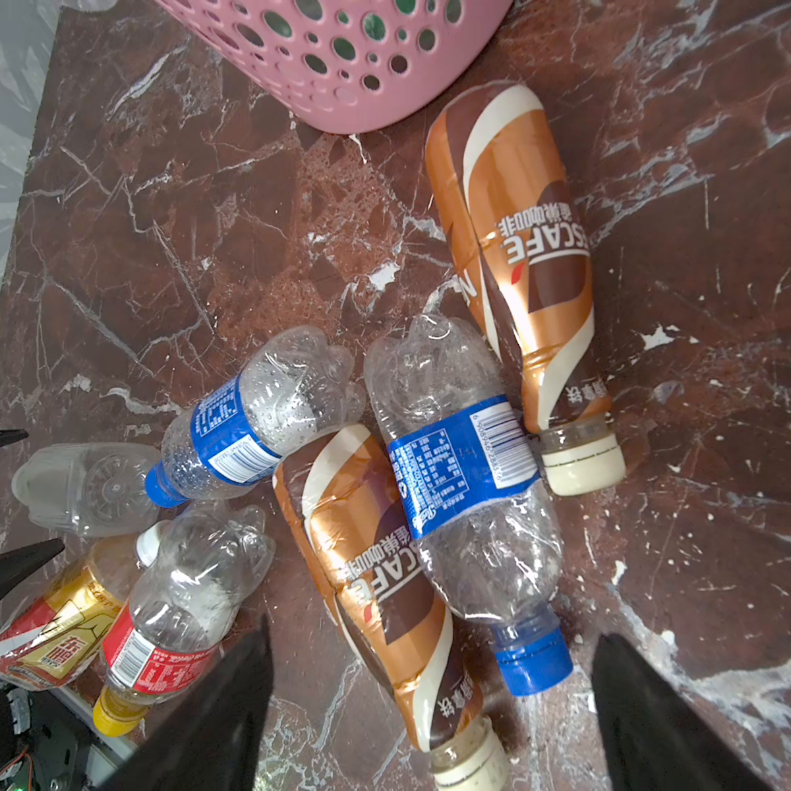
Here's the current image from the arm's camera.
For the fingers to line up with the blue-labelled bottle at (470, 484), the hand should shift 0.9 in right.
Projected onto the approach axis, the distance from the fingertips to the blue-labelled bottle at (470, 484) comes to 3.8 in.
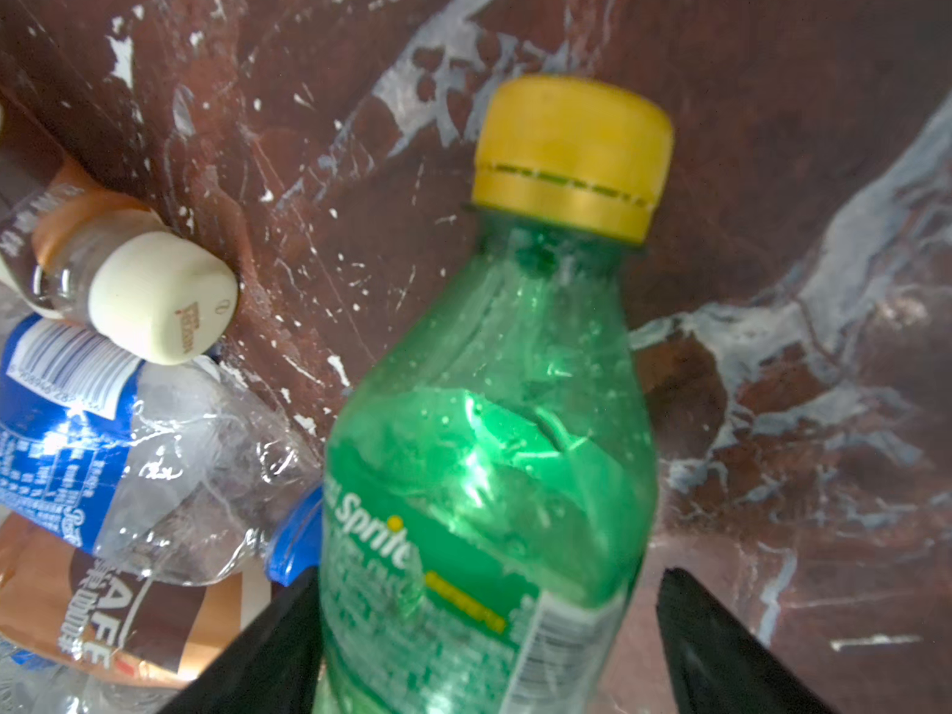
For the fingers to line up with the orange-brown bottle at (18, 216), the hand should shift 4.4 in left.
Projected onto the approach axis, the distance from the fingertips to the dark blue label at (46, 463) comes to 1.3 in.
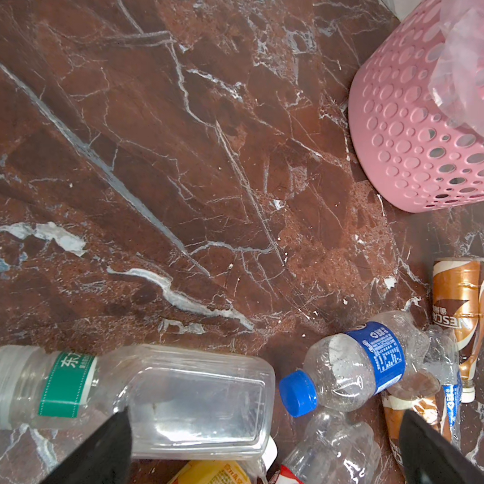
For the fingers to line up with the blue-labelled bottle, the hand should shift 3.3 in right.
Projected onto the approach axis, the distance from the fingertips to the blue-labelled bottle comes to 5.0 in.
